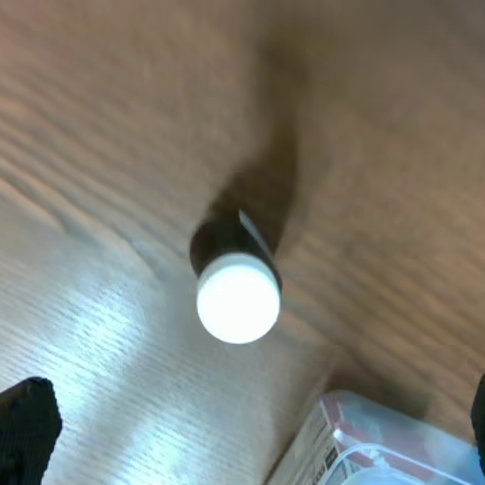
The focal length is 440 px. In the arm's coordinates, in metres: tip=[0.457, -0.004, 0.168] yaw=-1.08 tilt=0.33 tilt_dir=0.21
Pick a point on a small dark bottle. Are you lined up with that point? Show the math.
Small dark bottle: at (247, 284)
Spot straight below the gripper: (237, 316)
Offset right in the picture ≈ 0.004 m
Offset up in the picture ≈ 0.012 m
Picture right, in the arm's axes = (cos(yaw), sin(yaw)) = (cos(-1.08), sin(-1.08)) = (0.471, -0.882)
Picture up, in the arm's axes = (-sin(yaw), cos(yaw)) = (0.882, 0.471)
Move = offset right × picture right + offset up × picture up = 0.004 × (0.471, -0.882) + 0.012 × (0.882, 0.471) = (0.012, 0.002) m
New position = tip + move = (0.457, -0.004) + (0.012, 0.002) = (0.469, -0.002) m
Length of the move = √(0.012² + 0.002²) = 0.012 m
Lined up (within 0.02 m)? 0.012 < 0.02, so yes
